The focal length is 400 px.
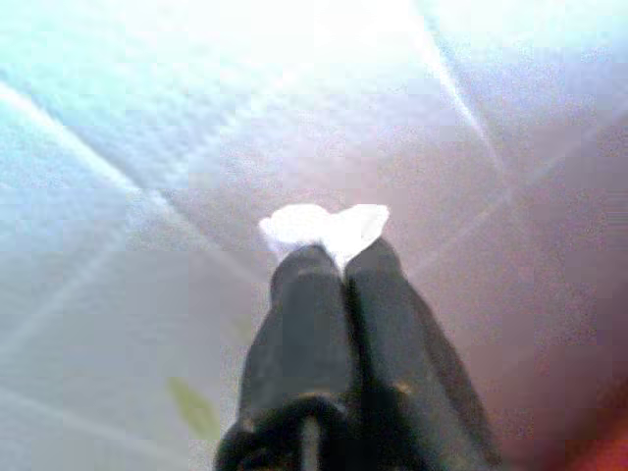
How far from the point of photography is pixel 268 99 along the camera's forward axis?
0.13m

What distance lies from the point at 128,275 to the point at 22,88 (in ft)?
0.23

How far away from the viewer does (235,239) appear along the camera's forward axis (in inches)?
6.02

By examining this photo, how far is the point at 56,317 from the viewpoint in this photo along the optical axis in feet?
0.51

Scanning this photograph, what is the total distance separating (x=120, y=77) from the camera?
11.6 centimetres

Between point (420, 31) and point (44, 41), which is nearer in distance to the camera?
point (44, 41)

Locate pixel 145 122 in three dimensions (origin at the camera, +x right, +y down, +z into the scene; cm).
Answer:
(-5.3, -3.5, 12.5)

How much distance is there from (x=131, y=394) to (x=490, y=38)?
0.703 ft

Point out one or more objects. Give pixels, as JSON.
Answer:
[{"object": "white scrap", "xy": [325, 225]}]

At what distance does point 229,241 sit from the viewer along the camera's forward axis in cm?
15.3

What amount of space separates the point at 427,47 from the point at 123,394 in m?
0.20

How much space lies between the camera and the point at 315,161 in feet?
0.47

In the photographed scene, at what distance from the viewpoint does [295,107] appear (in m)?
0.13

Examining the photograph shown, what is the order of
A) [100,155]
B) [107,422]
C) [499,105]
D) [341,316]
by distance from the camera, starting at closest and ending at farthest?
[341,316] → [100,155] → [499,105] → [107,422]

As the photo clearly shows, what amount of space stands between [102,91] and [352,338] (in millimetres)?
106

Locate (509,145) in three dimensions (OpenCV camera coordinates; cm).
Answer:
(8.3, -3.7, 16.6)

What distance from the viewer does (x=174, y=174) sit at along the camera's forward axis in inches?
5.31

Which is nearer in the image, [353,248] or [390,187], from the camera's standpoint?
[353,248]
